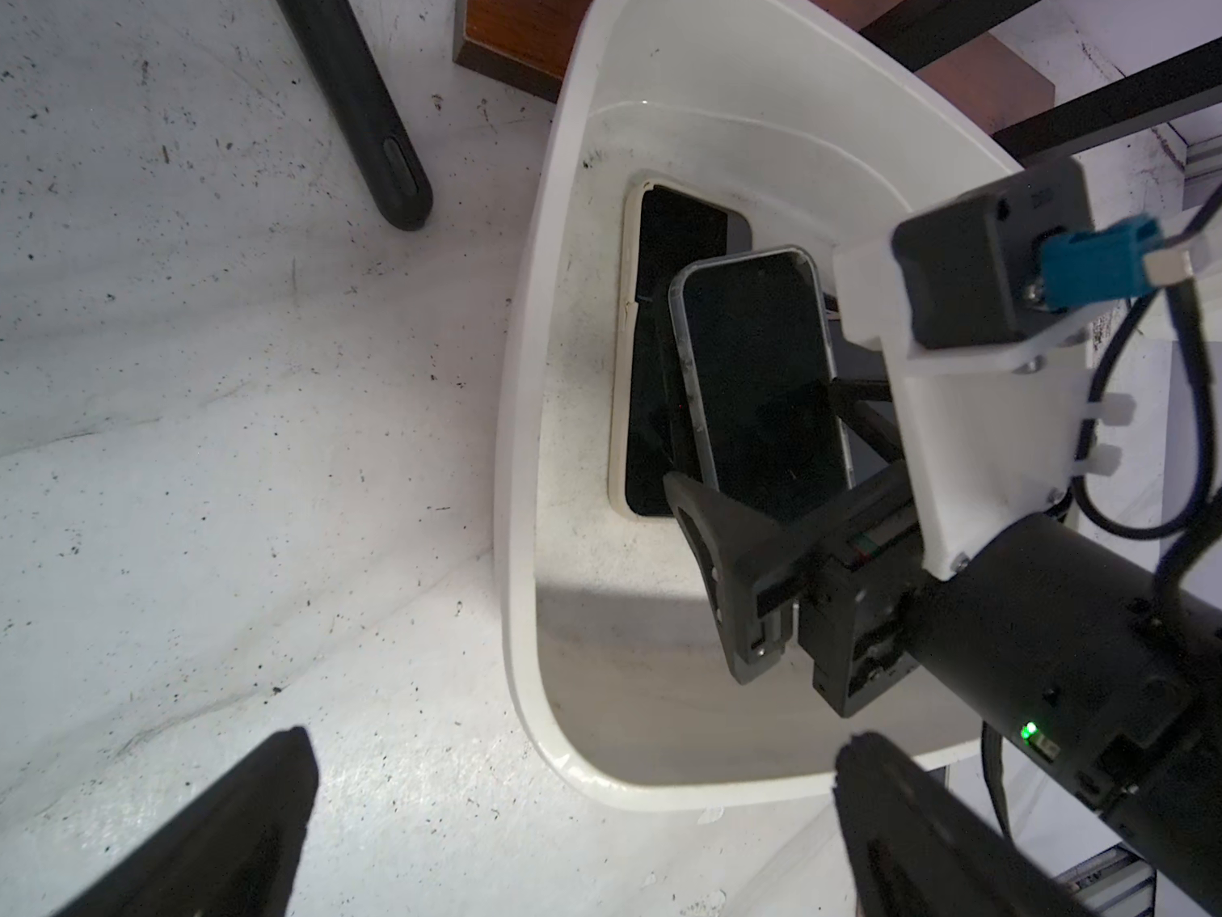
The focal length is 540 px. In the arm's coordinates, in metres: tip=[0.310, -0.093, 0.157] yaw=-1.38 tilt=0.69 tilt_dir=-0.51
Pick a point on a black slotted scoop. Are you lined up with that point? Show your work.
Black slotted scoop: pixel (318, 11)
Going straight down, the gripper lands at: (420, 603)
Error right in the picture ≈ -0.040 m
Error up in the picture ≈ 0.197 m
Picture right, in the arm's axes = (cos(yaw), sin(yaw)) = (cos(-1.38), sin(-1.38)) = (0.190, -0.982)
Picture up, in the arm's axes = (-sin(yaw), cos(yaw)) = (0.982, 0.190)
Move = error right × picture right + error up × picture up = -0.040 × (0.190, -0.982) + 0.197 × (0.982, 0.190) = (0.186, 0.077) m
Target = tip + move = (0.310, -0.093) + (0.186, 0.077) = (0.496, -0.016) m
Distance to move = √(0.186² + 0.077²) = 0.201 m
Lined up (within 0.02 m)? 0.201 ≥ 0.02, so no
